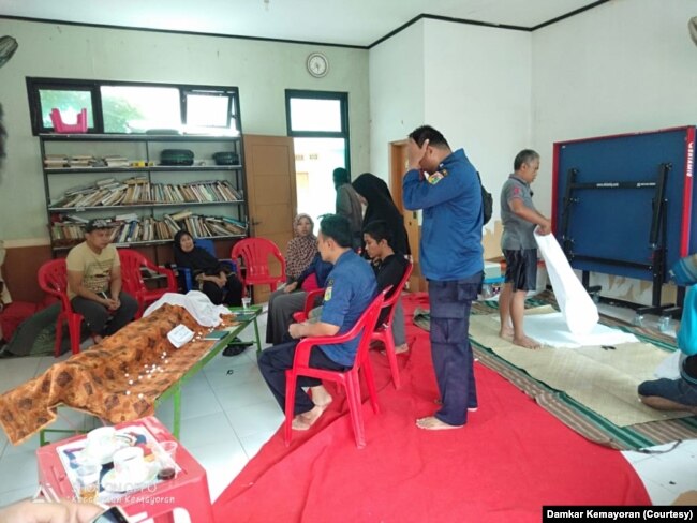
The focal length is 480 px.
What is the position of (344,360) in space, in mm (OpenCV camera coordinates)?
(-18, 484, 2355)

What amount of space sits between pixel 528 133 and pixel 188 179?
164 inches

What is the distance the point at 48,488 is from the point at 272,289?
3436mm

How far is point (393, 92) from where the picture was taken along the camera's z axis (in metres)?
5.93

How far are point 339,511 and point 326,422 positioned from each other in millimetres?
698

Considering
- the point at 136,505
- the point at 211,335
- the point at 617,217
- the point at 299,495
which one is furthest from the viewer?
the point at 617,217

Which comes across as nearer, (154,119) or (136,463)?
(136,463)

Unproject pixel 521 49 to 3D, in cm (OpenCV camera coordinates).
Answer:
(209, -255, 582)

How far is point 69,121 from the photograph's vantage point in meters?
5.04

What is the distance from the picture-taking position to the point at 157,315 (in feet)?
9.57

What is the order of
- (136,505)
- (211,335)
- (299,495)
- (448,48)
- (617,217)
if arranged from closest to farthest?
1. (136,505)
2. (299,495)
3. (211,335)
4. (617,217)
5. (448,48)

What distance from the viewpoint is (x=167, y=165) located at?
523 cm

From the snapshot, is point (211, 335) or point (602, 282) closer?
point (211, 335)

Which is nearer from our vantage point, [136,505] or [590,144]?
[136,505]

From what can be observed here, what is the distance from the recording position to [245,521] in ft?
6.13

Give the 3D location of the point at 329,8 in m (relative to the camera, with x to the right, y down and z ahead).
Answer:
(-0.19, -2.57, 4.89)

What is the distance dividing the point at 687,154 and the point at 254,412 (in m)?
3.85

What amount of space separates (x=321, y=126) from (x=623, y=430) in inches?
199

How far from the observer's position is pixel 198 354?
2.66 m

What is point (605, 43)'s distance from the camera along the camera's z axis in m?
4.89

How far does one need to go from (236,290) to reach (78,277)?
1424 millimetres

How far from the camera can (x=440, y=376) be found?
2.49m

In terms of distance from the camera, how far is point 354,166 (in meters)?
6.49
